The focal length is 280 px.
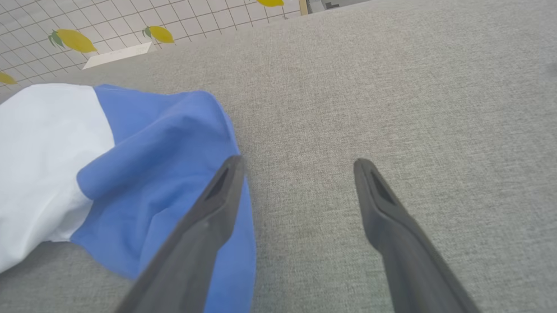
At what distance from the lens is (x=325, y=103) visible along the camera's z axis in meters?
0.194

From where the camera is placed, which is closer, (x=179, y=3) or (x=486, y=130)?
(x=486, y=130)

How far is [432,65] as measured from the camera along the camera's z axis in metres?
0.196

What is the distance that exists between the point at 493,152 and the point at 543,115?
0.045 meters

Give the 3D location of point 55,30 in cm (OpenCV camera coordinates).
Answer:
(-62.4, -35.2, 75.2)

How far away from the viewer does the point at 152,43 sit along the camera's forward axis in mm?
789

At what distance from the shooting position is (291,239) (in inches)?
5.68

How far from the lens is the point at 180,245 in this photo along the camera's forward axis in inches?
2.77

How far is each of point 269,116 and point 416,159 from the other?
100mm

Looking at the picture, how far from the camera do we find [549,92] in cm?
16.3

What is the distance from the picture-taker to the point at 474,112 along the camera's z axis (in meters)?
0.165

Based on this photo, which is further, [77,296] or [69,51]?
[69,51]

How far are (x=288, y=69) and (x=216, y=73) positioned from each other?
0.068 m

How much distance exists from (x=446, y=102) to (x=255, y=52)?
6.73 inches

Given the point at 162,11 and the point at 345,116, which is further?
the point at 162,11

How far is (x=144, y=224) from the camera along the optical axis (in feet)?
0.511

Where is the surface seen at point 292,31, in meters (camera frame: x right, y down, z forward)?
(0.015, -0.128, 0.274)
